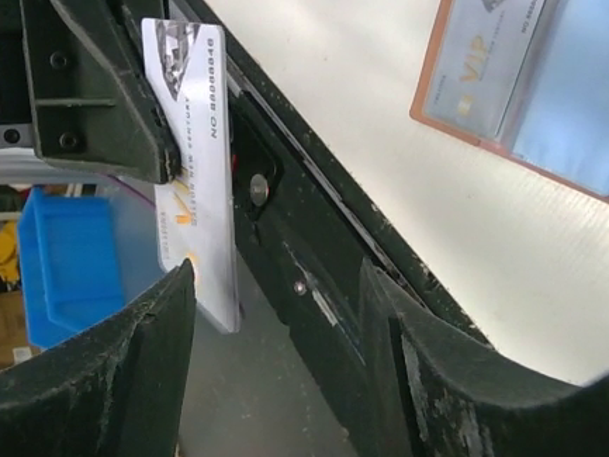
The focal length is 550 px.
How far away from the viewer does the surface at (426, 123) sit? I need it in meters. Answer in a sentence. The surface at (426, 123) appears at a camera distance of 0.350 meters.
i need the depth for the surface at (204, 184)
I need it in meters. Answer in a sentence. The depth of the surface at (204, 184) is 0.154 meters.
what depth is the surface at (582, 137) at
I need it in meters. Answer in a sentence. Relative to the camera, the surface at (582, 137) sits at a depth of 0.263 meters.
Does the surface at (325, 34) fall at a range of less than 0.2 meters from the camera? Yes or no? no
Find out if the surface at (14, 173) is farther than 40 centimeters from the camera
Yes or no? yes
